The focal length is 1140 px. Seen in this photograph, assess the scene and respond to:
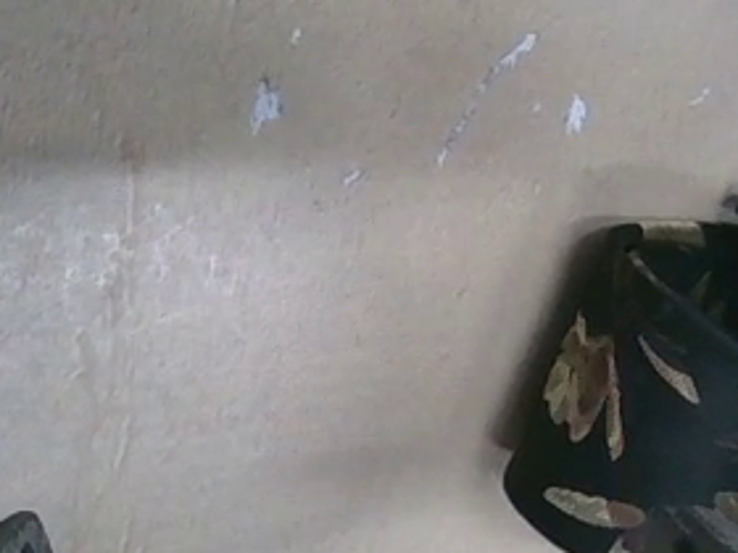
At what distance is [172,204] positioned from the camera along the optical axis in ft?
0.61

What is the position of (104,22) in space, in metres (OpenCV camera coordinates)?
(-0.038, -0.037, 0.169)

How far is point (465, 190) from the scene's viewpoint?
0.22 meters

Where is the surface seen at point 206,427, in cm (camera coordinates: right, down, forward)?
(-2.9, 2.7, 20.5)

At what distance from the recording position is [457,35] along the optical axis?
8.08 inches

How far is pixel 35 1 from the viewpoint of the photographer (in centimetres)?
16.3

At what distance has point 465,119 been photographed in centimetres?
21.3

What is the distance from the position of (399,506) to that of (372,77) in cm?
9.4

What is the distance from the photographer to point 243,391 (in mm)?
207

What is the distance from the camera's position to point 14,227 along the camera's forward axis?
0.17 m

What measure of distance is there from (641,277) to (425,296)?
0.04m

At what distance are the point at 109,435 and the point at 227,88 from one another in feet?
0.20

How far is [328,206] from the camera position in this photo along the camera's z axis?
0.666 ft

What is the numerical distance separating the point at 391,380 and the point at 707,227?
0.284 ft

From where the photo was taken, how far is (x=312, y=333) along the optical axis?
0.21 m

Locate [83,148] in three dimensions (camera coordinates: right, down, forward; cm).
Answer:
(-4.3, -1.9, 17.4)

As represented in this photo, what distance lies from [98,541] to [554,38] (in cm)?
12.6

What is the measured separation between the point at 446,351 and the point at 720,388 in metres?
0.06
